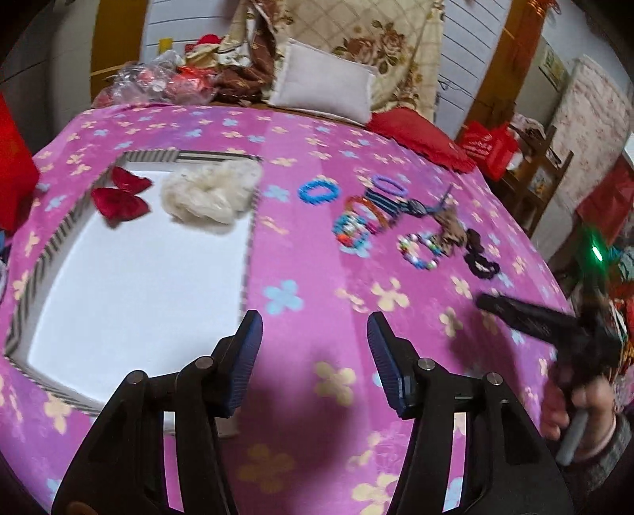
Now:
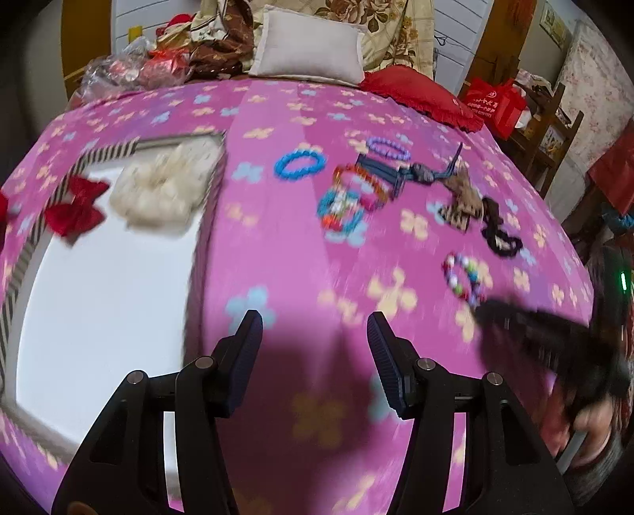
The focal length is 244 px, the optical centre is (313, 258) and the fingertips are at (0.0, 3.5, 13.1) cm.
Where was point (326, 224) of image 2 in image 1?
[340, 239]
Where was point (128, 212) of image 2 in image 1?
[180, 208]
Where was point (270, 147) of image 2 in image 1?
[293, 174]
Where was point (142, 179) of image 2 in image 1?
[194, 183]
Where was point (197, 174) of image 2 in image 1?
[244, 187]
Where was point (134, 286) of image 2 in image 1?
[184, 269]
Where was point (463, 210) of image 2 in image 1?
[448, 237]
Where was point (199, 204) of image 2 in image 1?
[243, 212]
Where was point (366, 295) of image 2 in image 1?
[370, 294]
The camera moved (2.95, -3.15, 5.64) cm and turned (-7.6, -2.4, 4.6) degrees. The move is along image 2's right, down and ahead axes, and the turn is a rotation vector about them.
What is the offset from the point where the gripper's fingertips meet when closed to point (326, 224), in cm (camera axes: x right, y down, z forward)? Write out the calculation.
Same point in image 1: (340, 239)
Lens distortion: small
With the camera's turn undone = (340, 239) rotated by (7.6, 2.4, -4.6) degrees = (348, 203)
Shift in x = 348 - 326 = 22 px
Pixels from centre = 348 - 313 = 35 px
Depth = (focal length * move right - pixels from centre * move ahead) / shift = (244 * 2.95 - 35 * 5.64) / 22 = (719.8 - 197.4) / 22 = 522.4 / 22 = 23.7 cm
Right of the camera = (x - centre x) * depth / focal length = (326 - 313) * 23.7 / 244 = 1.3 cm
Down from the camera = (y - centre y) * depth / focal length = (224 - 258) * 23.7 / 244 = -3.3 cm
From the fingertips = (right, down, depth) - fingertips = (1.3, -3.3, 23.7) - (0.0, 3.5, 13.1) = (1.3, -6.8, 10.6) cm
If I closed now, would that point be between the fingertips? no
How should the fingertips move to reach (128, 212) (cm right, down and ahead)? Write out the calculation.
Same point in image 1: (180, 208)
Lens distortion: too large to triangulate
Depth by eye: about 16.7 cm
Right of the camera: about -16.3 cm
Down from the camera: about -4.1 cm
From the fingertips = (right, down, depth) - fingertips = (-16.3, -4.1, 16.7) - (0.0, 3.5, 13.1) = (-16.3, -7.6, 3.6) cm
If I closed now, would that point be between the fingertips? no
